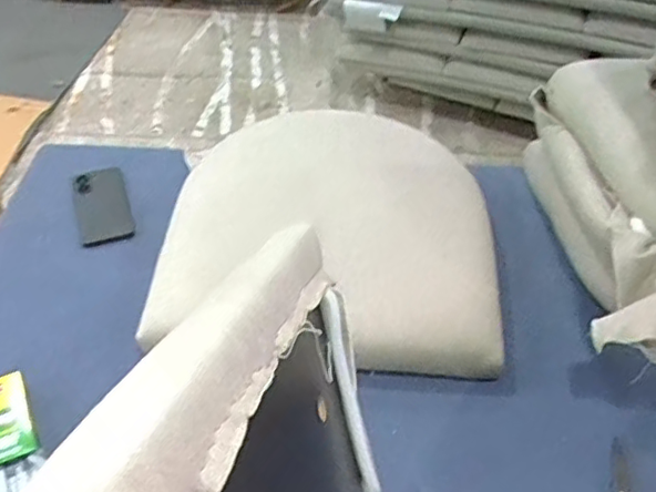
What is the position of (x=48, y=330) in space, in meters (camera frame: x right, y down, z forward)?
(-0.362, 0.110, 0.851)

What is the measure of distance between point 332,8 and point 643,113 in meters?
1.730

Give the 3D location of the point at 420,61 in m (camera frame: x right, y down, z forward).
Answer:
(0.309, -0.616, 2.196)

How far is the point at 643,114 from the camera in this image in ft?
2.818

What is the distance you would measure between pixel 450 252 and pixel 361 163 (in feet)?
0.580

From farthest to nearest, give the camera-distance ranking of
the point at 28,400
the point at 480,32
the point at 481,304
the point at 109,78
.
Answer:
1. the point at 109,78
2. the point at 480,32
3. the point at 481,304
4. the point at 28,400

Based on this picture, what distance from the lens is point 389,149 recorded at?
959 mm

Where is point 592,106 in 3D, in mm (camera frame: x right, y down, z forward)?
(360, -189, 896)

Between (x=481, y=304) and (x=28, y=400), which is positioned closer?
(x=28, y=400)

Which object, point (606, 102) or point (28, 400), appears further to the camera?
point (606, 102)

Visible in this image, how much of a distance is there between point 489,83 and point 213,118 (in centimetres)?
98.3

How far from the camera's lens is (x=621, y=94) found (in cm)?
89.2

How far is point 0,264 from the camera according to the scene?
951 mm

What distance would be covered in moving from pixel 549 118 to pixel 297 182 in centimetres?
38.1

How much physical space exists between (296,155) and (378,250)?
0.644 feet

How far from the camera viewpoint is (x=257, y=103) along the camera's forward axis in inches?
96.72

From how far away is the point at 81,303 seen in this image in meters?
0.879

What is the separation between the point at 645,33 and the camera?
1716 millimetres

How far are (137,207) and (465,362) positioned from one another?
1.764 feet

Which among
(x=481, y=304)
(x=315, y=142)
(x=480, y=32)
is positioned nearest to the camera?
(x=481, y=304)

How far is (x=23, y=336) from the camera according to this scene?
84.6 centimetres

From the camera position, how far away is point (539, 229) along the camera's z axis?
0.981m

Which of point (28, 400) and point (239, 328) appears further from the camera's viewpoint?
point (28, 400)
